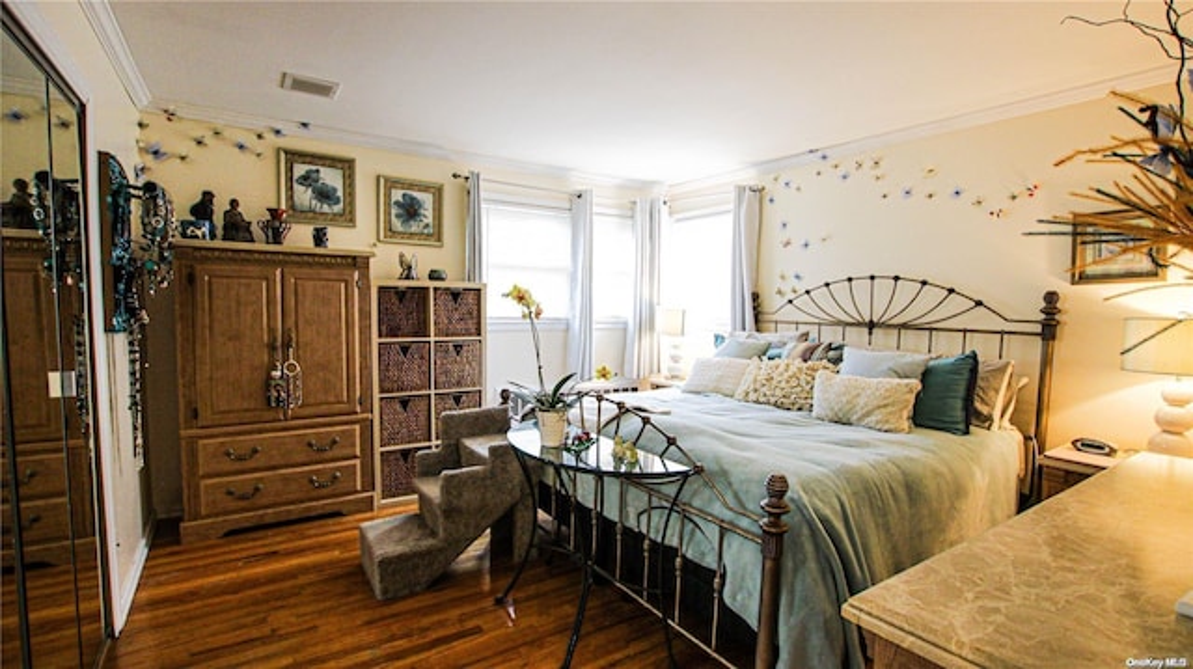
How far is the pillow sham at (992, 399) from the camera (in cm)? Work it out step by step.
Edges: (999, 359), (985, 428)
Physical size ≈ 36.7 cm
Apparent size = sqrt((999 - 985)^2 + (428 - 359)^2) = 70 px
Focal length ≈ 550 px
Distance = focal length * physical size / apparent size = 550 * 36.7 / 70 = 288.4 cm
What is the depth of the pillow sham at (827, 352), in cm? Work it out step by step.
Edges: (809, 358), (842, 358)
Physical size ≈ 21.4 cm
Apparent size = 842 - 809 = 33 px
Distance = focal length * physical size / apparent size = 550 * 21.4 / 33 = 356.7 cm
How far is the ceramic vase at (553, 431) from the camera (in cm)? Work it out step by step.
Edges: (551, 409), (551, 448)
Physical size ≈ 15.9 cm
Apparent size = 448 - 409 = 39 px
Distance = focal length * physical size / apparent size = 550 * 15.9 / 39 = 224.2 cm
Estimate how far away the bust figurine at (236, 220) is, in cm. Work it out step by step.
Edges: (235, 198), (235, 241)
Physical size ≈ 27.2 cm
Apparent size = 241 - 198 = 43 px
Distance = focal length * physical size / apparent size = 550 * 27.2 / 43 = 347.9 cm
